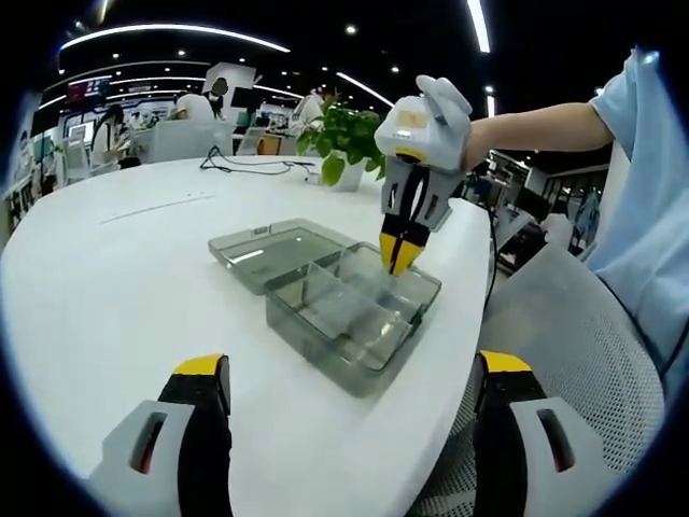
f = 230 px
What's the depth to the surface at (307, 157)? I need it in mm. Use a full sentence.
The surface at (307, 157) appears at a camera distance of 1244 millimeters.
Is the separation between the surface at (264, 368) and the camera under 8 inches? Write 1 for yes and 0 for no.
1
